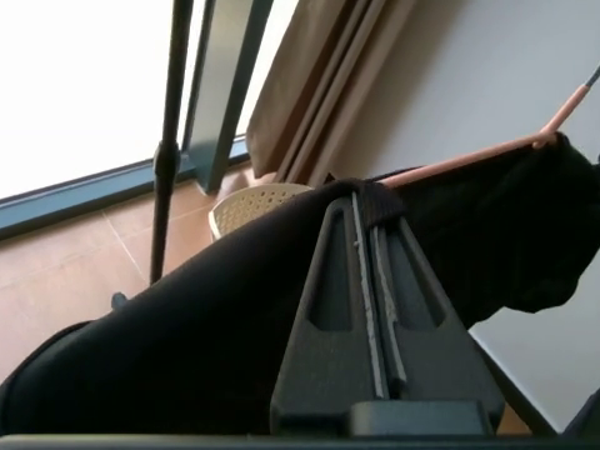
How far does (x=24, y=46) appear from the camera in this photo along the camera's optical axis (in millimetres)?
1122

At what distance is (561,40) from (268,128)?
3.117ft

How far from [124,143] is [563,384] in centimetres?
173.0

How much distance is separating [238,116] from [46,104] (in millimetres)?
559

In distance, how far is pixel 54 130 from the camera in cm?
134.4

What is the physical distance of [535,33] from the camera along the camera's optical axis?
3.214 ft

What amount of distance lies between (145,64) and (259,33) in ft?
1.456

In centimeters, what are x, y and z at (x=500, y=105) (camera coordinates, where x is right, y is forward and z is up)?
(56.8, 110.8, 33.8)

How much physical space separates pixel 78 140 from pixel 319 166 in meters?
0.829

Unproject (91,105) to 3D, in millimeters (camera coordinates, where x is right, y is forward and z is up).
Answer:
(-663, 1354, 383)

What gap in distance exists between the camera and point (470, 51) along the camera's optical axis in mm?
1120

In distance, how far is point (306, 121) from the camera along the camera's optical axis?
1408mm

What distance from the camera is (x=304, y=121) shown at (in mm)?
1412

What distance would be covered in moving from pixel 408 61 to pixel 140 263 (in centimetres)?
108.1

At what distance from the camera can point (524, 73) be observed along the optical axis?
1.033 m

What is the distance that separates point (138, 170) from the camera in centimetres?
155.0

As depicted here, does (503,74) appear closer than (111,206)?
Yes

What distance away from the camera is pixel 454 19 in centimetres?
112.0

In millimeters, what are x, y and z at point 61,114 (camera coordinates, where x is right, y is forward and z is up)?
(-736, 1319, 344)
